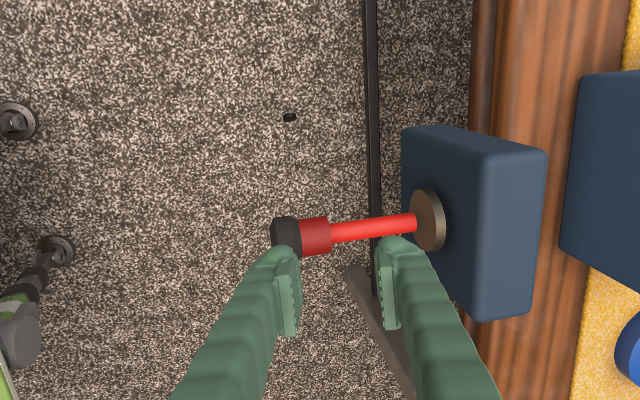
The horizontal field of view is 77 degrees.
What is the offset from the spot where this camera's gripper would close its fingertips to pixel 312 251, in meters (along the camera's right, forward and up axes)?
(-0.016, 0.080, 0.005)

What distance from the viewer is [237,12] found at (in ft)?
3.415

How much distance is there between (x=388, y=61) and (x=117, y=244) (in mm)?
937

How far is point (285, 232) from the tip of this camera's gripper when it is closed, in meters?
0.081

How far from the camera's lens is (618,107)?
37.6cm

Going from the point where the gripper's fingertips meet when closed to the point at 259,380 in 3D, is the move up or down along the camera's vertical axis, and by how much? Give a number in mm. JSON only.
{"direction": "down", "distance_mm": 20}

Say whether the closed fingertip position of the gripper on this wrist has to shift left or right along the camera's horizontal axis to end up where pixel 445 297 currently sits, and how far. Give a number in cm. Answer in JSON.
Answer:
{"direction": "right", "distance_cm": 3.8}

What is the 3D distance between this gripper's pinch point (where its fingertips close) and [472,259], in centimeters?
11.6

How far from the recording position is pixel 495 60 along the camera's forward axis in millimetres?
425

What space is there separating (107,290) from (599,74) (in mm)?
1265

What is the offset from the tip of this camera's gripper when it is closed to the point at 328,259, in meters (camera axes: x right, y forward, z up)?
(0.017, 1.077, -0.148)

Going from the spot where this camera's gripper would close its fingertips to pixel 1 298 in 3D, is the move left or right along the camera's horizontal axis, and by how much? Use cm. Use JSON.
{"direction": "left", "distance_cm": 68.6}

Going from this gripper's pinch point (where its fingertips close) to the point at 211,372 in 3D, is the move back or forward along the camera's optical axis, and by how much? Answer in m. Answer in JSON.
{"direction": "back", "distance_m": 0.109}

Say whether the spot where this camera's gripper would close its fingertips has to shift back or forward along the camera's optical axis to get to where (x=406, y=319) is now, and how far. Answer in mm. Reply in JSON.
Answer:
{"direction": "back", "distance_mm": 81}

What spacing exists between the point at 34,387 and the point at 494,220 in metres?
1.496

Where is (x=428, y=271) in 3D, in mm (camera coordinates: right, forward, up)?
(49, 183, -32)

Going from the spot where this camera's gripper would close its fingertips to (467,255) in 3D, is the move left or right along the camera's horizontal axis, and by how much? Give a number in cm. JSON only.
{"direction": "right", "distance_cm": 9.8}

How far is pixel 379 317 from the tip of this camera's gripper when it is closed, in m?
0.867

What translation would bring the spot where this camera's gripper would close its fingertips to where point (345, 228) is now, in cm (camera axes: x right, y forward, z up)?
(1.0, 8.7, 2.2)

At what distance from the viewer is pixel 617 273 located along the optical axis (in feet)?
1.311
